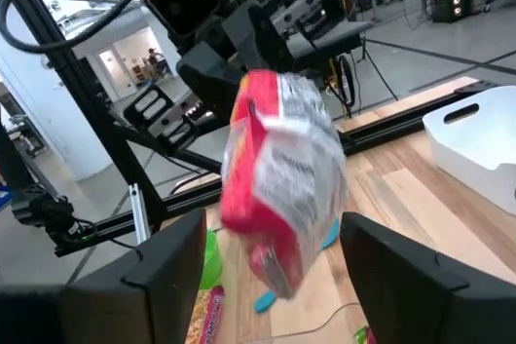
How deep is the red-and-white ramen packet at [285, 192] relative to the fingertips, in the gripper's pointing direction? Roughly 1.0 centimeters
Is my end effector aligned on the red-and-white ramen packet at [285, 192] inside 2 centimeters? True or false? True
